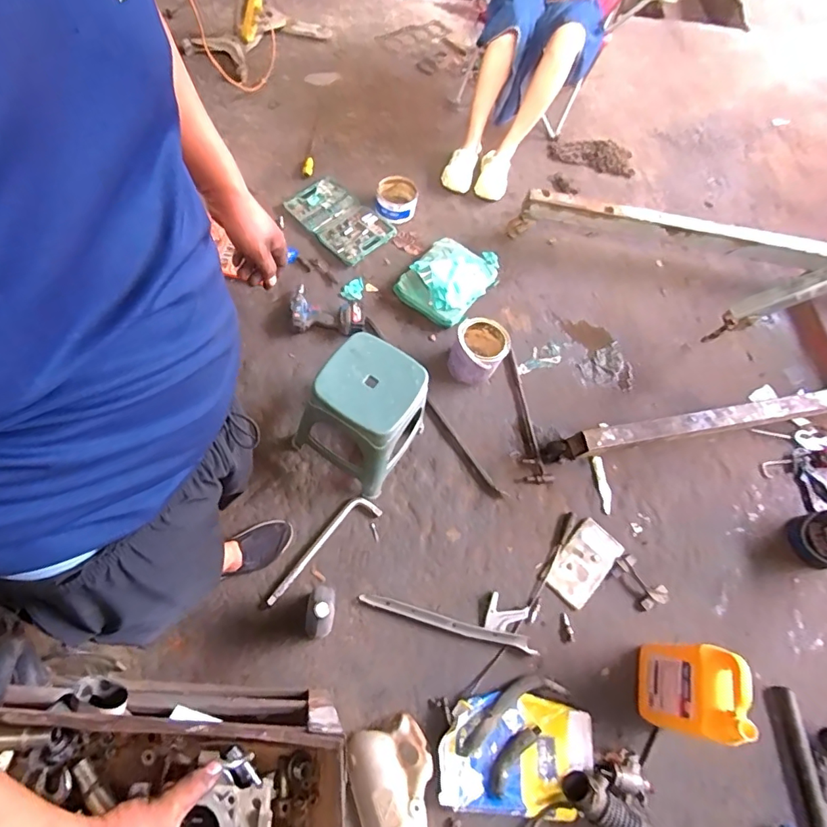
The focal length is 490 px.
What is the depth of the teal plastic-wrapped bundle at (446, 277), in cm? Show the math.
Edge pixels: (493, 252), (430, 321)
True span: about 33.7 cm
Span in pixels = sqrt((493 - 430)^2 + (321 - 252)^2) = 93 px
Distance = focal length * true span / span in pixels = 490 * 33.7 / 93 = 177.6 cm
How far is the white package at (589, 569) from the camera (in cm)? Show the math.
Edge pixels: (606, 531), (557, 596)
True span: about 22.9 cm
Span in pixels = sqrt((606 - 557)^2 + (596 - 531)^2) = 81 px
Distance = focal length * true span / span in pixels = 490 * 22.9 / 81 = 138.5 cm
